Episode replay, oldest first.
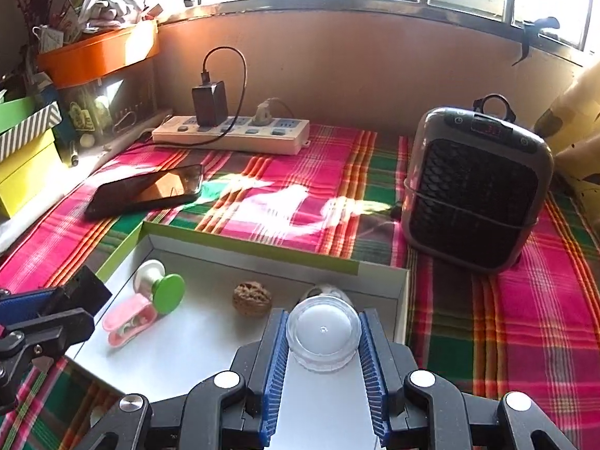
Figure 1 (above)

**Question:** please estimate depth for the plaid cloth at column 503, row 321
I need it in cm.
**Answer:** 22.9 centimeters from the camera.

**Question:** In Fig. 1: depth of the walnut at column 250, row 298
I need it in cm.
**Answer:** Depth: 22.0 centimeters.

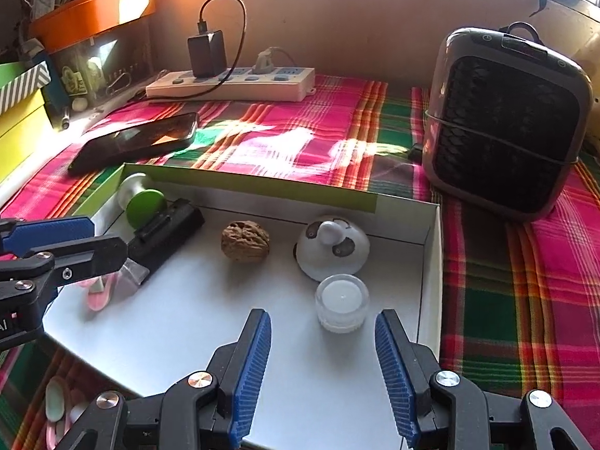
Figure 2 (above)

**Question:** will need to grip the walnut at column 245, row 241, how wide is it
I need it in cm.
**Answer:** 2.9 centimeters or so.

